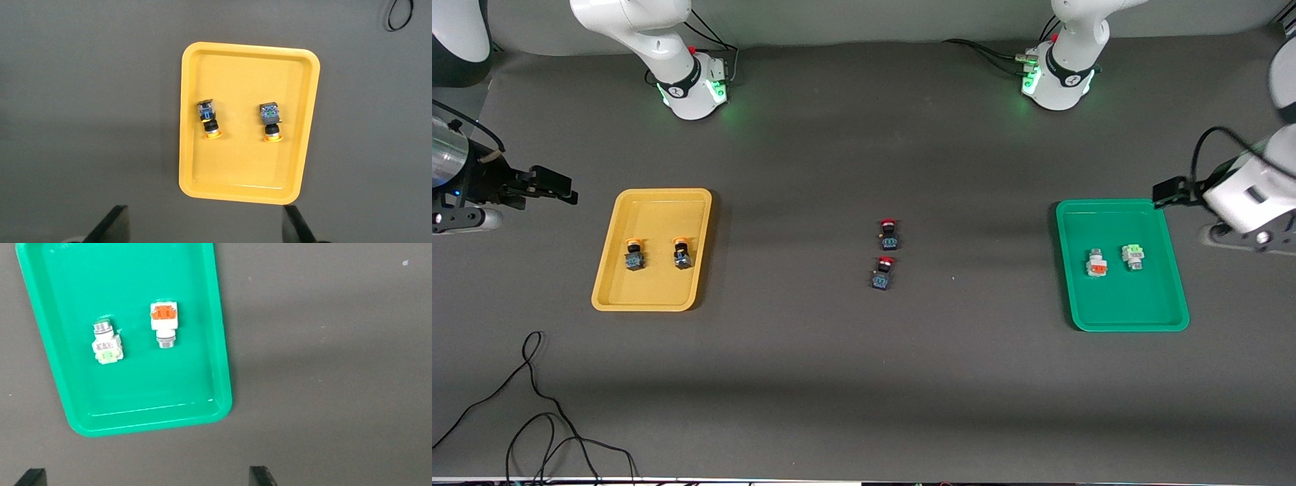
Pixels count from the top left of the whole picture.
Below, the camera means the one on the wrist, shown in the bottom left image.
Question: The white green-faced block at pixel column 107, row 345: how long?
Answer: 6.4 cm

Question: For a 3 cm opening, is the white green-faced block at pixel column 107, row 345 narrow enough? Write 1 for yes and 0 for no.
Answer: 0

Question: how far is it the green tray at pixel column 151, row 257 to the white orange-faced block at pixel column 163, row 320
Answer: 9.0 cm

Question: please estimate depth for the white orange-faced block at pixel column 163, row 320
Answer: 48.8 cm

